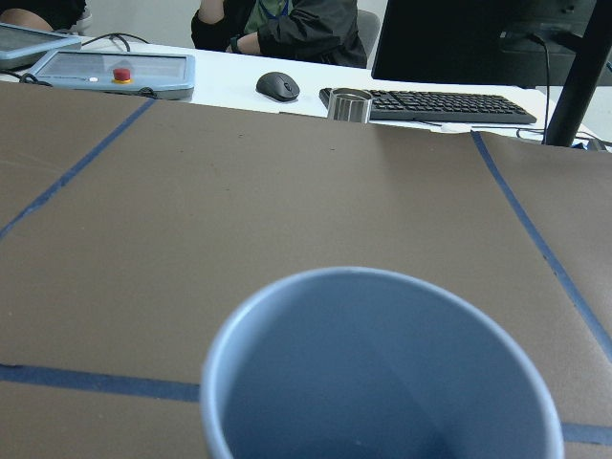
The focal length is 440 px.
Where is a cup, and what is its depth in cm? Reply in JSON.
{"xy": [340, 362], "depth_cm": 15.7}
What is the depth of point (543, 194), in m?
0.44
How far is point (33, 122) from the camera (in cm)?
45.8
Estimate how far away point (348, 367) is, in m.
0.16
